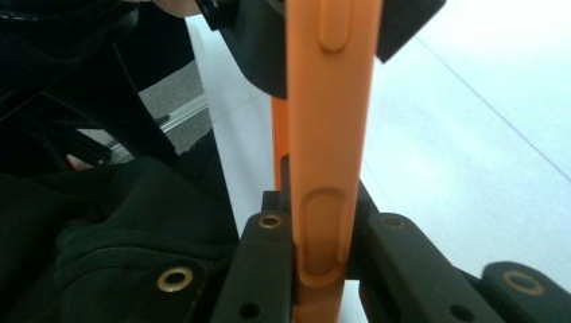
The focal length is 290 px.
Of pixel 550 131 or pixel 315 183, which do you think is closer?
pixel 315 183

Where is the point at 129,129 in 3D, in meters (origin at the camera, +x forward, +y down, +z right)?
(0.431, -0.046, -0.229)

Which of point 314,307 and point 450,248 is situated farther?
point 450,248

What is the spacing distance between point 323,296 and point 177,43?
125.3cm

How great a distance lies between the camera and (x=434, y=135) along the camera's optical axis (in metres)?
0.204

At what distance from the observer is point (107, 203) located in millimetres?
293

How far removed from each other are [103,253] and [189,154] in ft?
0.737

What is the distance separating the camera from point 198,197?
278 mm

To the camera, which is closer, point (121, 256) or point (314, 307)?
point (314, 307)

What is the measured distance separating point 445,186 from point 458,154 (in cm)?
2.5

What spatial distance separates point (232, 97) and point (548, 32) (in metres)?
0.259

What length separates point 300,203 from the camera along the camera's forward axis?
0.065 metres

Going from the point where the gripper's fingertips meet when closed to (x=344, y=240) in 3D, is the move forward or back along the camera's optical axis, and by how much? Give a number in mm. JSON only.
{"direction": "back", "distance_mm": 43}

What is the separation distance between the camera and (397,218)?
0.079 meters

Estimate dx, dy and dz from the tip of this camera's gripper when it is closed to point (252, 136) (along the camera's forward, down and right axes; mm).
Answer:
(151, -29, -38)

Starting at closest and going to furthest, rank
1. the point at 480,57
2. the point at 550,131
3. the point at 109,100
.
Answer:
1. the point at 550,131
2. the point at 480,57
3. the point at 109,100

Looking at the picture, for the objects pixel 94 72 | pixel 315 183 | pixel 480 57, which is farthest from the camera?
pixel 94 72

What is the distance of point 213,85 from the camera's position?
317 millimetres

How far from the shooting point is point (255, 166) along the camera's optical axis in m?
0.248

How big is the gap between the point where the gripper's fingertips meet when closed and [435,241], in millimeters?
110

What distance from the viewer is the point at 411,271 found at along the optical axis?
2.29 inches

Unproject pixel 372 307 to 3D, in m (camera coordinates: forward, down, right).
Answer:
(0.074, 0.037, 0.022)

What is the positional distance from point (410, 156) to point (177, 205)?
0.195 metres

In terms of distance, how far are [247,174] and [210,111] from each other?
93 millimetres

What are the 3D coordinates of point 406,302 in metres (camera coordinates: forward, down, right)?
(0.054, 0.026, 0.023)

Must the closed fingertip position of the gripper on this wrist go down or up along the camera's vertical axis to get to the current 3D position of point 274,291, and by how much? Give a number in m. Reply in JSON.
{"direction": "down", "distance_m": 0.018}

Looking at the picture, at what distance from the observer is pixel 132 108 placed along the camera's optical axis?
1.361 feet
